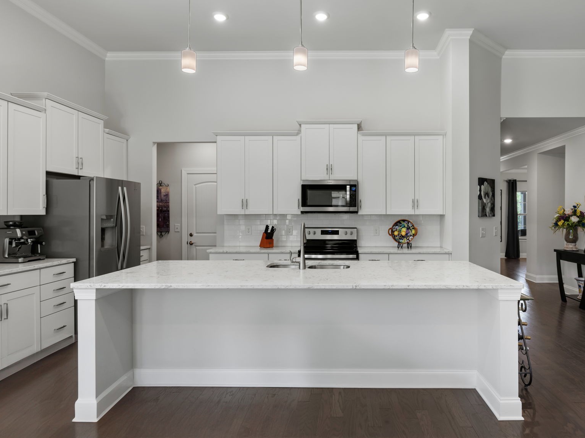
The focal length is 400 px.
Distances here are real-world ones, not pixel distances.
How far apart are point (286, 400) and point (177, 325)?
0.95 m

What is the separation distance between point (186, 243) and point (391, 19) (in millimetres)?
4444

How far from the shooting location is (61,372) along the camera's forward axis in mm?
3479

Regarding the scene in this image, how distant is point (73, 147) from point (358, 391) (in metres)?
3.70

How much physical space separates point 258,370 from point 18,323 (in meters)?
2.01

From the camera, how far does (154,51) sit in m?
5.39

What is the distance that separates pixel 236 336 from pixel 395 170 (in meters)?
2.93

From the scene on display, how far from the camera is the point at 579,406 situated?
2.51 metres

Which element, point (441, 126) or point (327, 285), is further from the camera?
point (441, 126)

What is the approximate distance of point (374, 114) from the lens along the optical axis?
521cm

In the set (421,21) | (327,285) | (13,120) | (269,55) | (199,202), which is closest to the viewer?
(327,285)

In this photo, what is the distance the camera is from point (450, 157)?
4.65m

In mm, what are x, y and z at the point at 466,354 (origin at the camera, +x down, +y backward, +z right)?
(976, -2783, 1255)

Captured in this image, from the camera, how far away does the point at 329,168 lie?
16.2ft

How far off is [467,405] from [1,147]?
4.11 m

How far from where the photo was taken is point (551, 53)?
15.9 feet

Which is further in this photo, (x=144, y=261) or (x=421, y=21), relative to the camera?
(x=144, y=261)

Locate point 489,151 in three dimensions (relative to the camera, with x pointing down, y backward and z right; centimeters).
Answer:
(-83, -467, 242)

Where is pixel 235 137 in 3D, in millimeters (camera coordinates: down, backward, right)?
(-1036, -5096, -702)

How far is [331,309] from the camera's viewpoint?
2.87 metres

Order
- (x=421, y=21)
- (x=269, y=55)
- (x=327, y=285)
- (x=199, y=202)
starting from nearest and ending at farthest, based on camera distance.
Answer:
(x=327, y=285)
(x=421, y=21)
(x=269, y=55)
(x=199, y=202)

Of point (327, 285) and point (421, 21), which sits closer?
point (327, 285)

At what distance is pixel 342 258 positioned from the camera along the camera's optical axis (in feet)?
15.8
